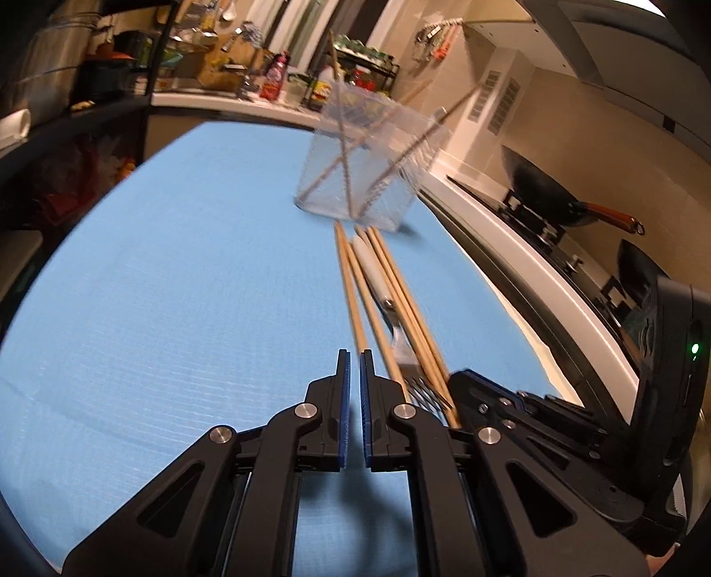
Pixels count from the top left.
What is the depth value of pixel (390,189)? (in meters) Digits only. 0.317
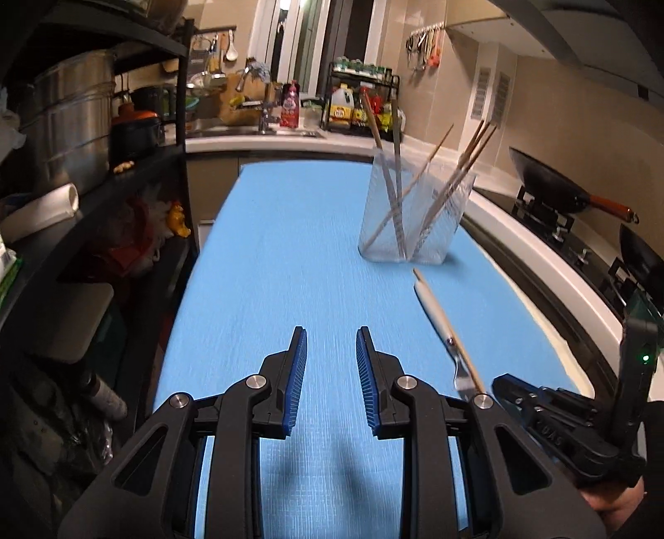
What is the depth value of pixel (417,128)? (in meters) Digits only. 1.066
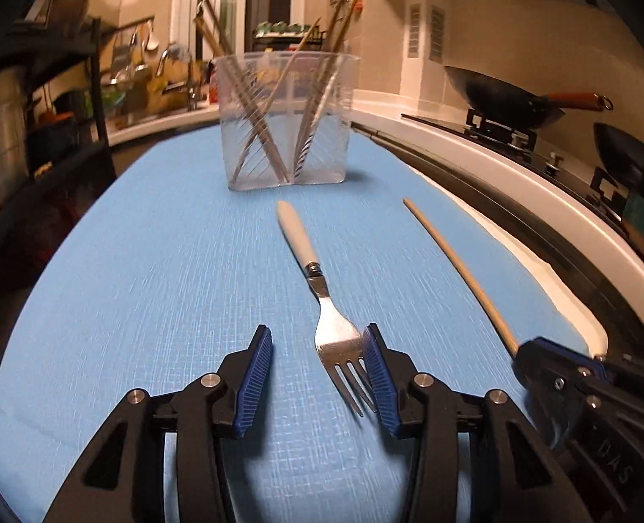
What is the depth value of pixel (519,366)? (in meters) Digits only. 0.103
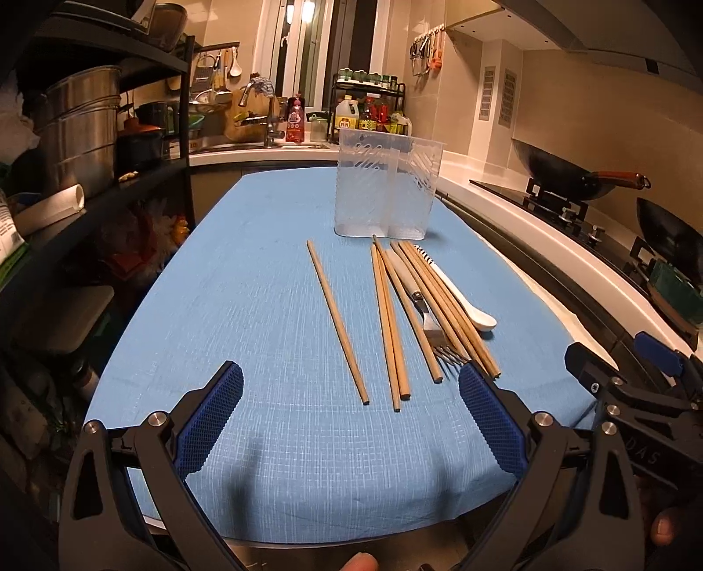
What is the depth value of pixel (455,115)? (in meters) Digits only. 1.002
